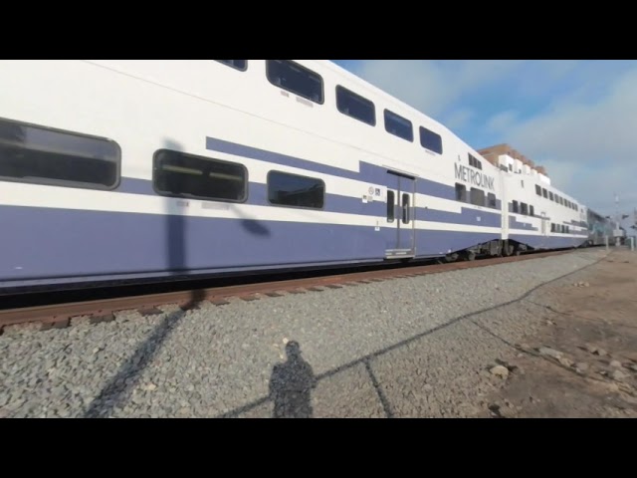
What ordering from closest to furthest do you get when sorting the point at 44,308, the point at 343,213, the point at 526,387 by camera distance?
the point at 526,387 → the point at 44,308 → the point at 343,213

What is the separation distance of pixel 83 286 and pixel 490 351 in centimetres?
534

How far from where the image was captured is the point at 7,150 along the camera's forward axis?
3.23 metres

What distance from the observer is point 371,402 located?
8.87ft

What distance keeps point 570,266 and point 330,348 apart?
52.5 feet

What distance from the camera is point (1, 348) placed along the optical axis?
295cm

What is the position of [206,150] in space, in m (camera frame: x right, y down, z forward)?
(-1.57, -1.23, 4.59)

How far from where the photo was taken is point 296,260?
5805 millimetres

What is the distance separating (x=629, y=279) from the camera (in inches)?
455

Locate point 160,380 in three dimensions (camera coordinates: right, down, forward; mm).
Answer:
(-1300, 1169, 2699)

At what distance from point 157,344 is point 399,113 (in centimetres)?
733

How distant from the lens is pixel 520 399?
292cm

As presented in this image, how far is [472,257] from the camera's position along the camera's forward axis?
11.7 m

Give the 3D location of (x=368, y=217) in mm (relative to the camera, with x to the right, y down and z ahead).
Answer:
(1095, -466, 7133)

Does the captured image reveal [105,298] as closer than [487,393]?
No

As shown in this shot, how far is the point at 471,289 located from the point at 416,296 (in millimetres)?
1909

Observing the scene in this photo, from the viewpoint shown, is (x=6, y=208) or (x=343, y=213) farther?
(x=343, y=213)

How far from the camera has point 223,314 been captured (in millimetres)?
4168

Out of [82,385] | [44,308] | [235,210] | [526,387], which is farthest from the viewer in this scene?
[235,210]

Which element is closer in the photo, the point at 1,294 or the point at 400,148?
the point at 1,294

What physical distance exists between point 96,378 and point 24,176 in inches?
86.9

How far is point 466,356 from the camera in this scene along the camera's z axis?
373cm

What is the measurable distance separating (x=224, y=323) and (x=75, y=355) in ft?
4.70
